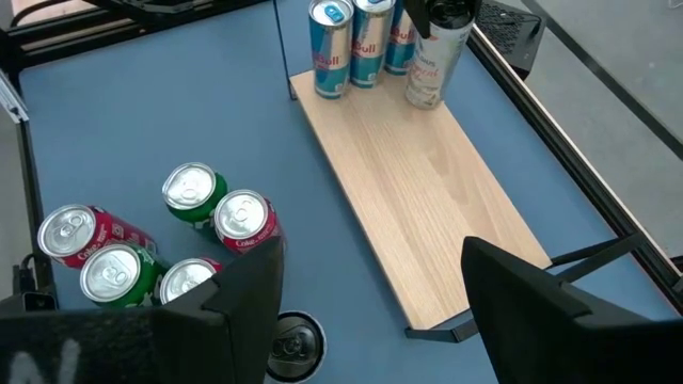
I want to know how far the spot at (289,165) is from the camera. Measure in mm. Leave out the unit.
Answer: 520
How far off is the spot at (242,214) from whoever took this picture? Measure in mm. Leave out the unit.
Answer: 356
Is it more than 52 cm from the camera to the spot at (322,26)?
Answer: no
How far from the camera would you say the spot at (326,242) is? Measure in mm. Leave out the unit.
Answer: 474
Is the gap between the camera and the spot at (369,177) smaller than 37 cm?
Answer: no
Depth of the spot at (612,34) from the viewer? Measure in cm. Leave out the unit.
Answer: 188.2
